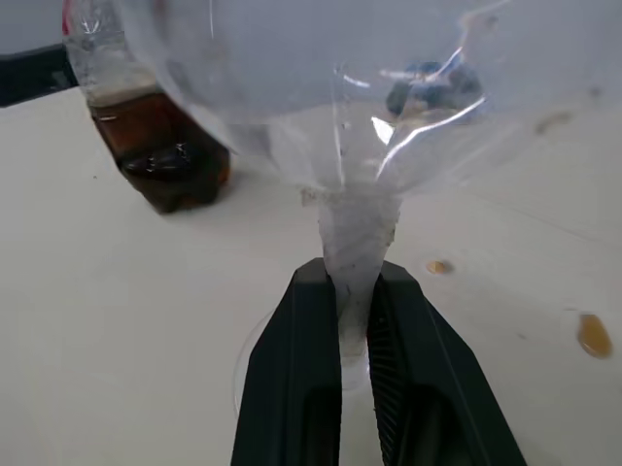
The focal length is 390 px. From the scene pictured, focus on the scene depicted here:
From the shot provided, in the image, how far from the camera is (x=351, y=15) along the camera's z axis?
0.254ft

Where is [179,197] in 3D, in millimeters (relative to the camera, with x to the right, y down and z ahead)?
(-80, -25, 249)

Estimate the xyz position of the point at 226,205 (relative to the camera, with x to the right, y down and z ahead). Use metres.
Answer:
(-0.055, -0.022, 0.275)

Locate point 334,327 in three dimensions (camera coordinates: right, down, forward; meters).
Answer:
(0.006, 0.016, 0.068)

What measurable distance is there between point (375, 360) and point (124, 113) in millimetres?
200

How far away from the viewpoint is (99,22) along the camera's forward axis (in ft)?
0.628

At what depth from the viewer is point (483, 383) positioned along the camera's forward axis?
6.2 cm

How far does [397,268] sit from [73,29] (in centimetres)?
20.6

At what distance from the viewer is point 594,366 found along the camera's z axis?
0.514ft

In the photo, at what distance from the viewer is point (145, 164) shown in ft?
0.747

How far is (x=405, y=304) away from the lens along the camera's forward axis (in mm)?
72

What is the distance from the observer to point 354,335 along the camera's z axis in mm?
86

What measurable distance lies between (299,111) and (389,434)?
0.064 meters

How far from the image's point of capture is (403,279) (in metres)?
0.079

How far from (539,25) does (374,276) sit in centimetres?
10.9

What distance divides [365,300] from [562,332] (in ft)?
0.456

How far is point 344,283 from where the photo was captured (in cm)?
7.8
